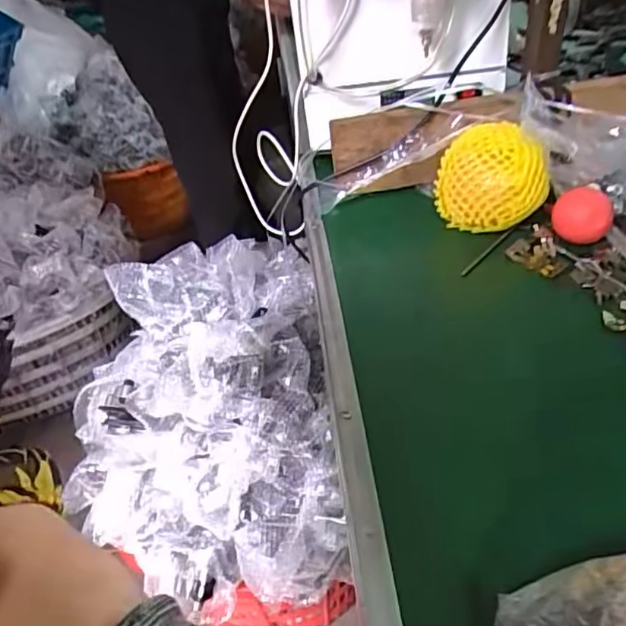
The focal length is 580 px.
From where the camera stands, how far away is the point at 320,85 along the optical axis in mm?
672

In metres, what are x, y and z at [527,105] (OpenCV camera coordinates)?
(0.195, -0.188, 0.529)

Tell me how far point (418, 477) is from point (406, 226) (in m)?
0.28

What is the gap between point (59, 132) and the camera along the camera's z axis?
206.1 cm

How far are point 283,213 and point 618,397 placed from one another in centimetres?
49.1

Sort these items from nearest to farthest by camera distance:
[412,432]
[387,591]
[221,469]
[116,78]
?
[387,591]
[412,432]
[221,469]
[116,78]

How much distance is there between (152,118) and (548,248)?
1.77 meters

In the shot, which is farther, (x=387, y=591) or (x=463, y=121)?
(x=463, y=121)

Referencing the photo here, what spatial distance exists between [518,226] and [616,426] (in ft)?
0.74

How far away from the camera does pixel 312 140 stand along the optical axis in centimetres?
74.4

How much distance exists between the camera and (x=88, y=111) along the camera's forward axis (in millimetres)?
2005

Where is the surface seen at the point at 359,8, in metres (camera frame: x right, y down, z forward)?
(0.050, -0.325, 0.621)

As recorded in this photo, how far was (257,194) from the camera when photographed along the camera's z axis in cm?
86.1

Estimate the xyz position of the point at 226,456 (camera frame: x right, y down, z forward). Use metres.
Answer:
(-0.107, 0.177, 0.717)

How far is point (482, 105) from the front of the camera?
608 mm

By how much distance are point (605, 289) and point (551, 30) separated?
0.969 feet

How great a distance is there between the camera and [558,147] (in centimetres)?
50.9

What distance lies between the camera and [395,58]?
2.059ft

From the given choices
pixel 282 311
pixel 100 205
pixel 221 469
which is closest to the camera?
pixel 221 469

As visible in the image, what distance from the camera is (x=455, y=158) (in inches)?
21.23

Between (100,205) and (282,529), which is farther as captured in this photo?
(100,205)

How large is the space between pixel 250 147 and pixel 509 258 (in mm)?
434

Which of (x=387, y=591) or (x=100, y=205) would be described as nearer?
(x=387, y=591)
